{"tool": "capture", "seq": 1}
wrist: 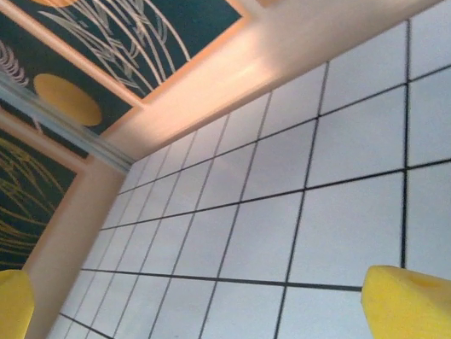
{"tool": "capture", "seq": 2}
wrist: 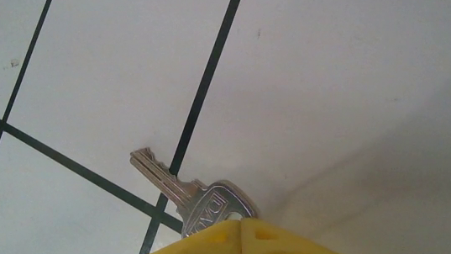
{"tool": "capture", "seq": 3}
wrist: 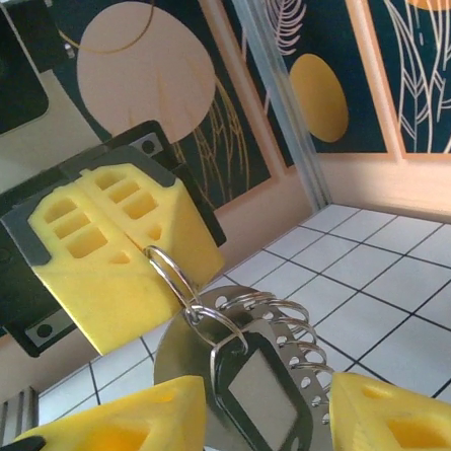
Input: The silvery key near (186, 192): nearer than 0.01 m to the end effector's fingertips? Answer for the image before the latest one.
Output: No.
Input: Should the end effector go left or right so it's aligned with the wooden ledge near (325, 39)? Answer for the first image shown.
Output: Right.
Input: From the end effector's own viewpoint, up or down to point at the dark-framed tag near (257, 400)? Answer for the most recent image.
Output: Down.
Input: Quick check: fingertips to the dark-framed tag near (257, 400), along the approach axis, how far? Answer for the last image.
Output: 0.011 m.
